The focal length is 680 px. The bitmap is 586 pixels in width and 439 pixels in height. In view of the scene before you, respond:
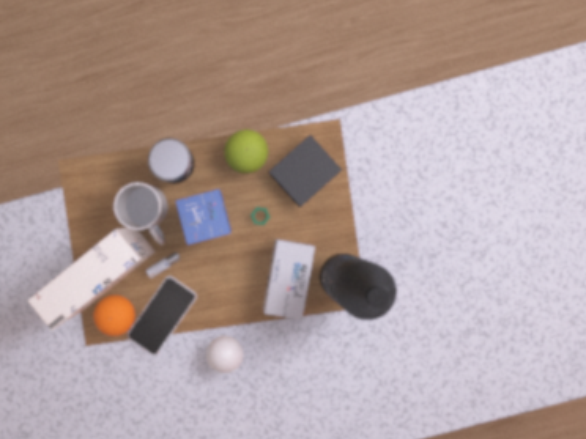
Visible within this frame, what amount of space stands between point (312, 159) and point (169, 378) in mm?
484

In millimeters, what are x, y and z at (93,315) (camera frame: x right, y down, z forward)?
(-359, 174, 1190)

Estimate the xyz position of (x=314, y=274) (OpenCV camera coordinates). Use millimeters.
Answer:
(38, 102, 1266)

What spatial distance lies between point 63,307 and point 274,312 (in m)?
0.36

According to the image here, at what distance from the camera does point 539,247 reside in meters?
1.30

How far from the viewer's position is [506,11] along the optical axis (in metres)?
2.06

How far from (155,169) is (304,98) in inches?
37.73

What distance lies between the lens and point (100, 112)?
1.96 meters

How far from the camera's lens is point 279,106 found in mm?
2004

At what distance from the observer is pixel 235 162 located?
46.81 inches

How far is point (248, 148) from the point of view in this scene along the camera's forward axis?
1.18 meters

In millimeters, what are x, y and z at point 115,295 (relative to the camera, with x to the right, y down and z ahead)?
(-322, 138, 1203)

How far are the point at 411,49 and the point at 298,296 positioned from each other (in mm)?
1107

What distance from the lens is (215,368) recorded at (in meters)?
1.20

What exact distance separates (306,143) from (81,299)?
481 mm

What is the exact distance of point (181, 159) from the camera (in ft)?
3.72

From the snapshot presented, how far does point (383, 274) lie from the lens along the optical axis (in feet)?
3.35
